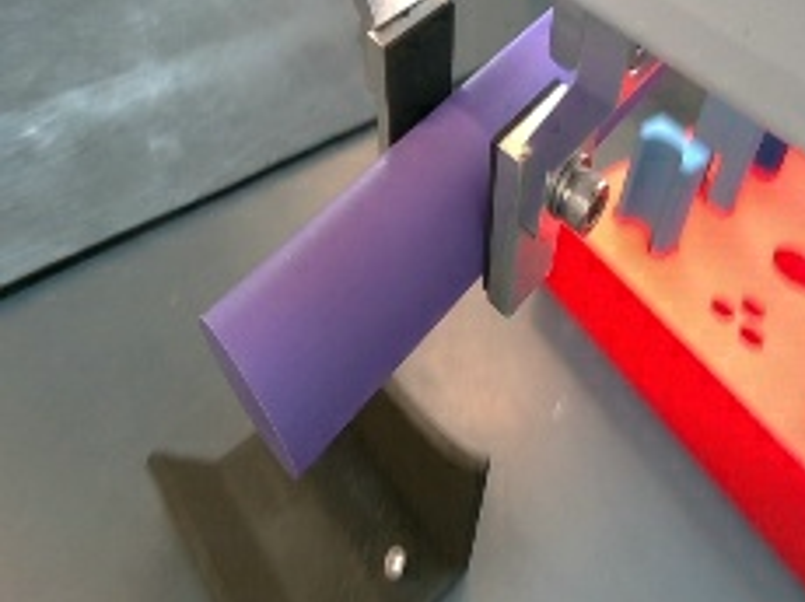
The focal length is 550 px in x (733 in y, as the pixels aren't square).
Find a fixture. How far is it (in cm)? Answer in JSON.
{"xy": [316, 568], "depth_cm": 26.6}
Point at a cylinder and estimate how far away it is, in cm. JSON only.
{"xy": [365, 320], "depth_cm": 12.5}
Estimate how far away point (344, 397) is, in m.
0.125
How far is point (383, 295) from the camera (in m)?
0.126
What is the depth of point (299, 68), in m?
0.456
